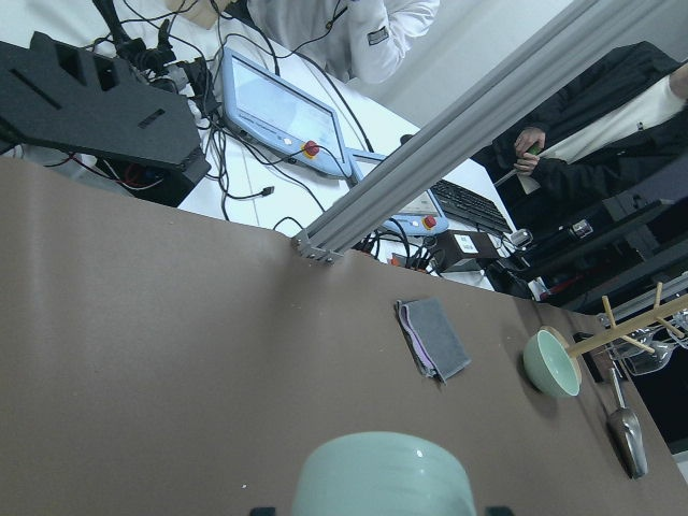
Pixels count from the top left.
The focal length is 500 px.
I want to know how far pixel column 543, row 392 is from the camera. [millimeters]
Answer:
Roughly 972 mm.
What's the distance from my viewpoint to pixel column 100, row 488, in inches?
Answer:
I'd say 14.1 in.
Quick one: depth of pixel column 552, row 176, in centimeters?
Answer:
Depth: 185.8 cm.
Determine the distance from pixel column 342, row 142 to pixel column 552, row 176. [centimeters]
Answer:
Approximately 108.9 cm.
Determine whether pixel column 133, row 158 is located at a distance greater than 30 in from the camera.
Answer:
Nope.
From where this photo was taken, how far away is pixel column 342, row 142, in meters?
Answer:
1.095 m from the camera.
